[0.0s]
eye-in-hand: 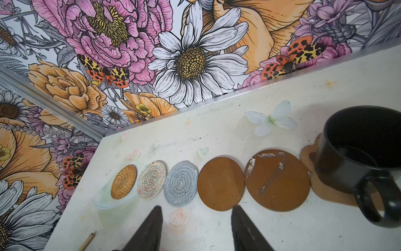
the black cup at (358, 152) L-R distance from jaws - right by 10.3 inches
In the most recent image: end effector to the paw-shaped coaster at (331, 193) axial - 3.8 inches
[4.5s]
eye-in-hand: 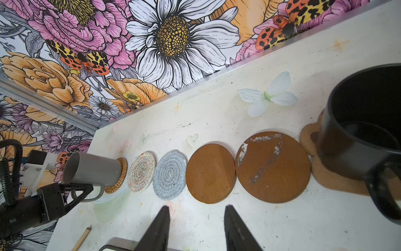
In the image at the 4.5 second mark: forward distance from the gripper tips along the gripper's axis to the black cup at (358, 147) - 1.6 inches
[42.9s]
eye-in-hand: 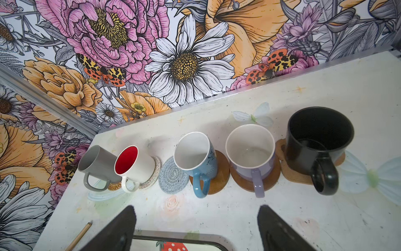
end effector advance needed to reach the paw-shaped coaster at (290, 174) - 6.3 inches
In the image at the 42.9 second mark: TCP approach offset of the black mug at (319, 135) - 7.0 inches
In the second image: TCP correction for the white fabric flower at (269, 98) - right by 6.1 inches / up by 0.7 inches
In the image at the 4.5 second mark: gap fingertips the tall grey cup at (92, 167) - 15.3 inches
